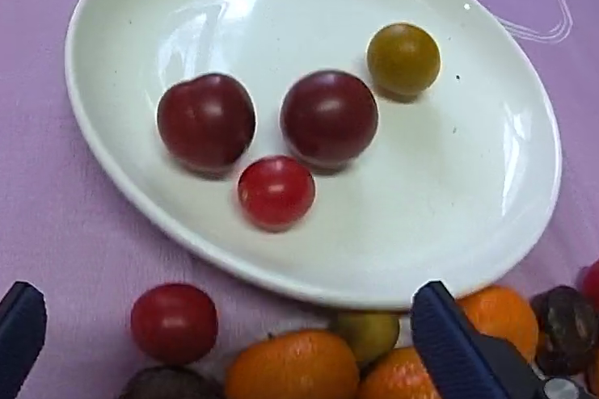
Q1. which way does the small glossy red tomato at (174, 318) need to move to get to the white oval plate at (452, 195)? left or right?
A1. right

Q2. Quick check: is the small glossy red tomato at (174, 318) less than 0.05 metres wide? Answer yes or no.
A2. Yes.

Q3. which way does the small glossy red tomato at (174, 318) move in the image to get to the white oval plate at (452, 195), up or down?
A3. up

